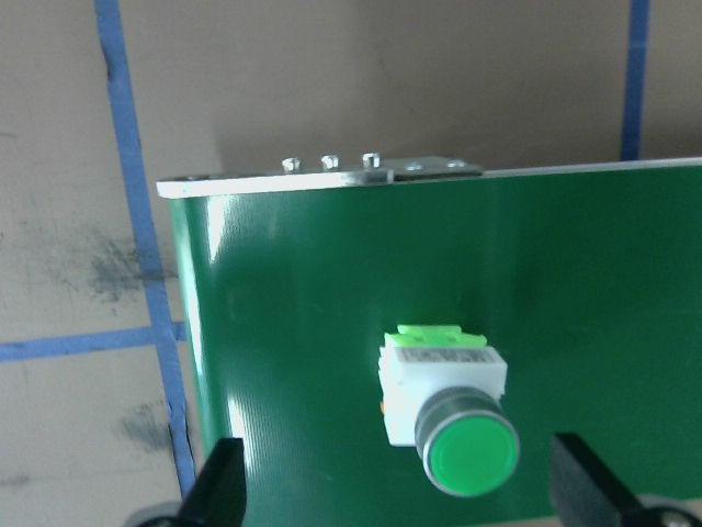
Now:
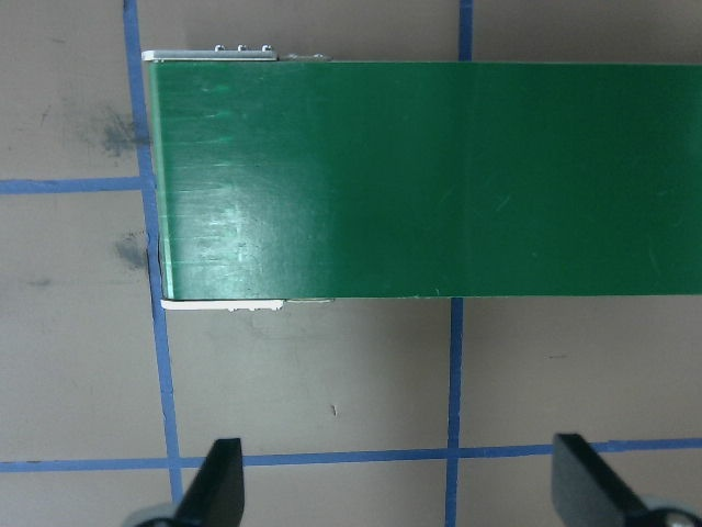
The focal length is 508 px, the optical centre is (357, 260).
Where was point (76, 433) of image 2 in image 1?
out of view
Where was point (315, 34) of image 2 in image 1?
[412, 103]
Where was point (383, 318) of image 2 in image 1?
hidden
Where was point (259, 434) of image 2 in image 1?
out of view
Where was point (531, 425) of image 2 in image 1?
out of view
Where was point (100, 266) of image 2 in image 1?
[101, 452]
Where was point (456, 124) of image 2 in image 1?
[674, 263]
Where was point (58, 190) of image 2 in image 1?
[28, 355]
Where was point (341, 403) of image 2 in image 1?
out of view
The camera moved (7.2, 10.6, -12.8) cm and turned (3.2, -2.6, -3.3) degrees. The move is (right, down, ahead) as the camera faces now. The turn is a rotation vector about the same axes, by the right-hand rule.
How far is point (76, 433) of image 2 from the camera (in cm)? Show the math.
In image 1: out of view, so can't triangulate
Depth by eye: about 42.9 cm
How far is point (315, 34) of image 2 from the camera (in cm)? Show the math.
In image 1: (412, 103)
Lens distortion: small
With the camera's turn undone = (412, 103) rotated by (-3.2, 2.6, 3.3) degrees = (443, 137)
Shift in x = 443 - 315 = 128 px
Pixels from centre = 443 - 357 = 86 px
Depth = (focal length * move right - pixels from centre * move ahead) / shift = (508 * 7.2 - 86 * (-12.8)) / 128 = (3657.6 - (-1100.8)) / 128 = 4758.4 / 128 = 37.2 cm
